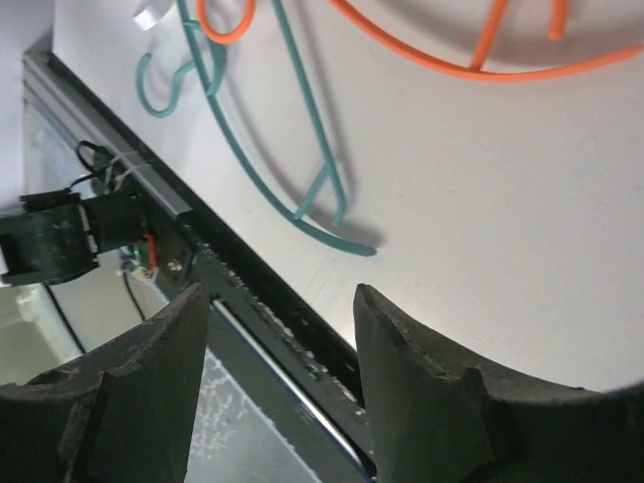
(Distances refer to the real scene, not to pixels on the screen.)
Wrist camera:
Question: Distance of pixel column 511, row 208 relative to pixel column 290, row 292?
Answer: Around 8.2 in.

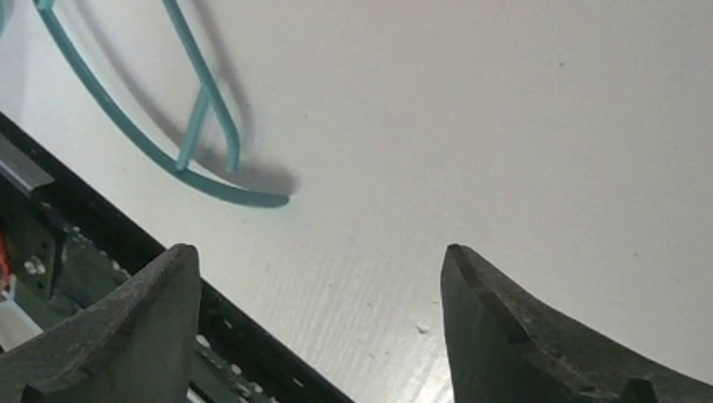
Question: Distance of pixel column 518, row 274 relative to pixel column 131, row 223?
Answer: Around 10.3 in.

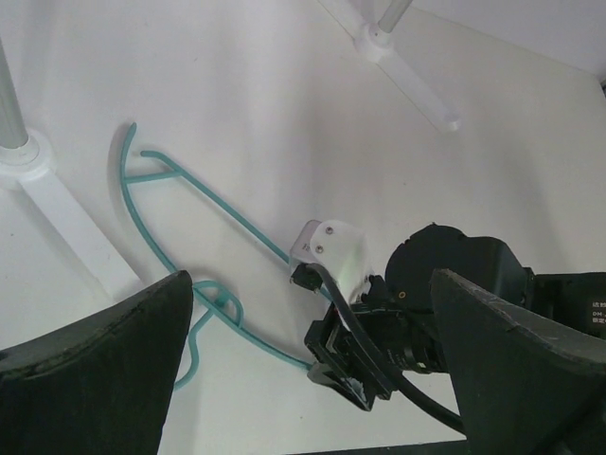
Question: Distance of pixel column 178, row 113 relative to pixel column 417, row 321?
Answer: Around 14.8 in.

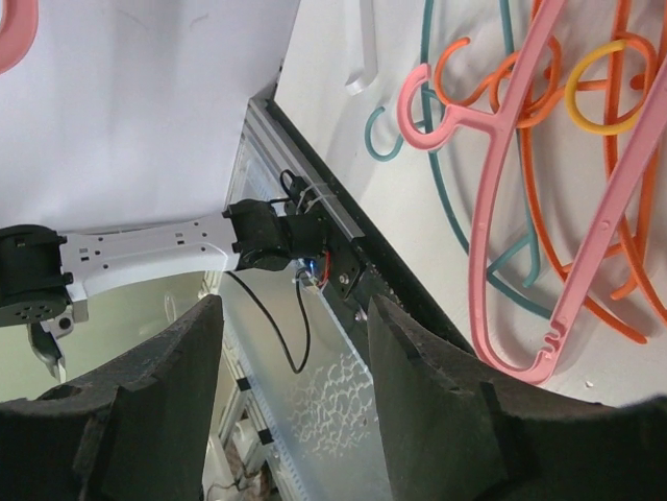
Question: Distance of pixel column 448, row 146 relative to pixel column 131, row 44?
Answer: Around 19.4 in.

